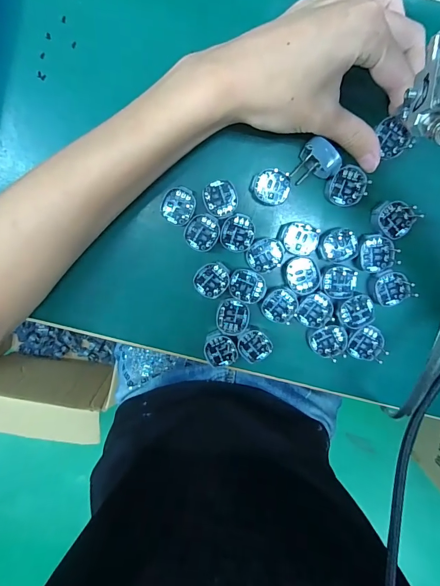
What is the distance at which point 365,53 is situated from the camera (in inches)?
7.70

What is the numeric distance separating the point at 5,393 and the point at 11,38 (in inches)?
30.41

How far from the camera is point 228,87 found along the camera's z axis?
0.198m

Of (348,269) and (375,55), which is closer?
(375,55)

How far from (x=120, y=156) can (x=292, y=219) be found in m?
0.133

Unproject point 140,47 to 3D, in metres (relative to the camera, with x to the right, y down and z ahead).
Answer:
(-0.058, -0.178, 0.245)

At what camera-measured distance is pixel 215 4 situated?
0.243m

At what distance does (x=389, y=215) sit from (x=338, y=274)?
2.19 inches

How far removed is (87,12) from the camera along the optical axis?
0.239 meters

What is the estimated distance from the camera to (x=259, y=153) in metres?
0.260

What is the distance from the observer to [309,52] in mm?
190

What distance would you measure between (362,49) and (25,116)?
0.234 m

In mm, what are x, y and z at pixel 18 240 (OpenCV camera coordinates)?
(-119, -31, 203)

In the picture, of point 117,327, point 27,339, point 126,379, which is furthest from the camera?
point 27,339

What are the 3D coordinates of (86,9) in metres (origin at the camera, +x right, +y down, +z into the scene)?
(-0.095, -0.202, 0.238)

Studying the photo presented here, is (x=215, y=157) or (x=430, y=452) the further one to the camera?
(x=430, y=452)

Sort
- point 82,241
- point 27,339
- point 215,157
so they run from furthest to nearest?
point 27,339, point 215,157, point 82,241

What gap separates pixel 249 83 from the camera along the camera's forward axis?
19.7cm

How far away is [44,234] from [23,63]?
0.466 ft

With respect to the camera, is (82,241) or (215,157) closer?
(82,241)

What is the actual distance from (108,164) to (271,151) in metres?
0.123

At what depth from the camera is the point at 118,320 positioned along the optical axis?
0.287 meters

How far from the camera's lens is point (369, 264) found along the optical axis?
26.5 centimetres
